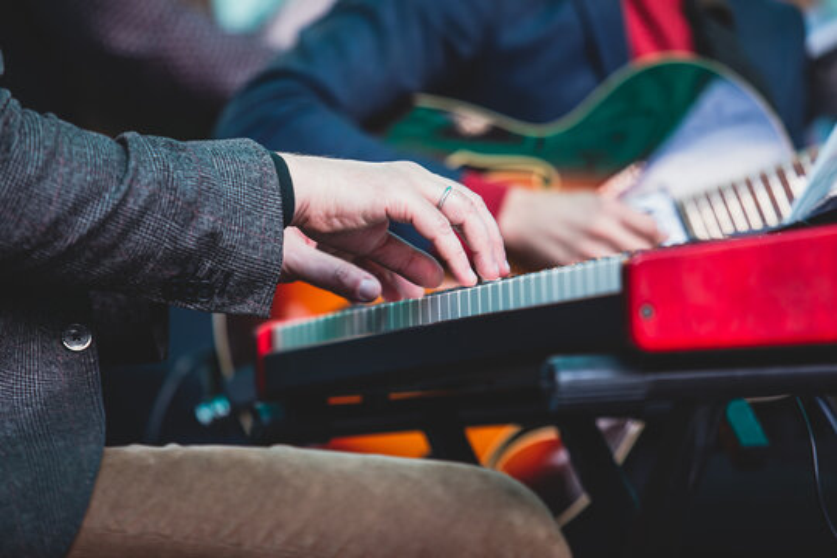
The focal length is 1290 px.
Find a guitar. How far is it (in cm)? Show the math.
Pixel: (606, 157)
Endpoints: (225, 366), (755, 96)
Size in pixels = √((755 − 225)² + (366 − 96)²) = 595 px
Physical size ≈ 52.8 cm
Depth = focal length × physical size / size in pixels = 1290 × 52.8 / 595 = 114.5 cm
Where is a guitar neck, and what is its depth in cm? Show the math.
Pixel: (746, 202)
Endpoints: (685, 227), (809, 169)
Size in pixels = √((809 − 685)² + (227 − 169)²) = 137 px
Physical size ≈ 10.7 cm
Depth = focal length × physical size / size in pixels = 1290 × 10.7 / 137 = 100.8 cm
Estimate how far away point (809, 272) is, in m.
0.61
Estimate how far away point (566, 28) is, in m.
1.29
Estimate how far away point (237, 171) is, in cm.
68.7
